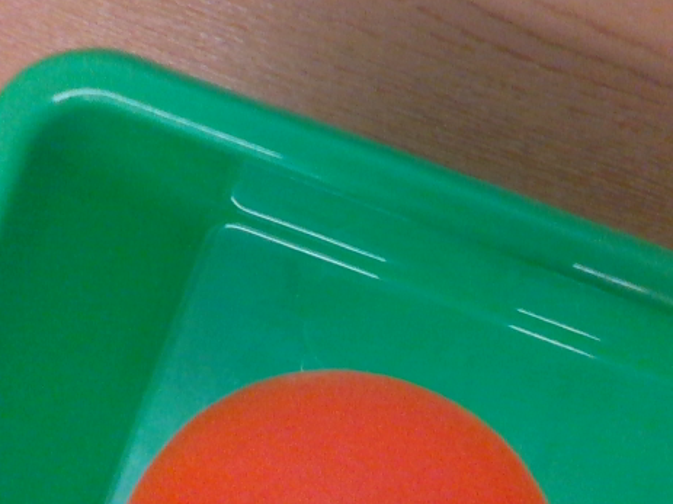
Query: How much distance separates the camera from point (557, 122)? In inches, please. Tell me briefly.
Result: The distance between the lens and point (557, 122) is 12.4in.
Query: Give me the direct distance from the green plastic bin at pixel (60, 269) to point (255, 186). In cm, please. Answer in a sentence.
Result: Measured point to point, the green plastic bin at pixel (60, 269) and point (255, 186) are 9.6cm apart.
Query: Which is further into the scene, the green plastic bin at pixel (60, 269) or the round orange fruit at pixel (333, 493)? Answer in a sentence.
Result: Of the two, the green plastic bin at pixel (60, 269) and the round orange fruit at pixel (333, 493), the farther is the green plastic bin.
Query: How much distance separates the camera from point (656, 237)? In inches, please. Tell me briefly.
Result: Point (656, 237) appears at a camera distance of 12.4in.
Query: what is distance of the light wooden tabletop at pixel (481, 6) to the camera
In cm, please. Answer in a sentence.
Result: The light wooden tabletop at pixel (481, 6) appears at a camera distance of 31.4cm.
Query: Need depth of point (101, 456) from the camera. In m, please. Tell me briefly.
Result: In this image, the depth of point (101, 456) is roughly 0.308m.
